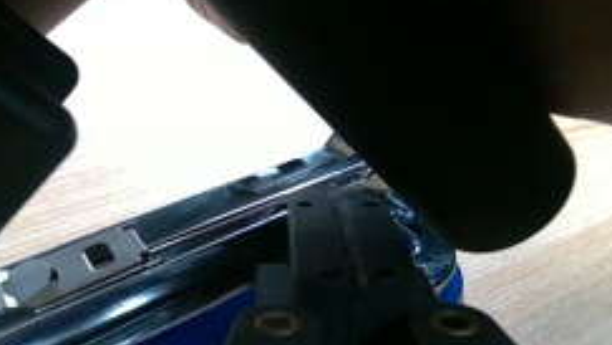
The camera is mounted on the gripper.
The surface at column 492, row 298 sits 0.135 m from the camera.
Between the surface at column 595, row 132 and the surface at column 535, row 210, the distance is 0.170 m.
Measured from the camera, the surface at column 452, row 169 is 0.061 m away.
Along the camera's viewing axis, the surface at column 56, row 237 is 0.139 m out.
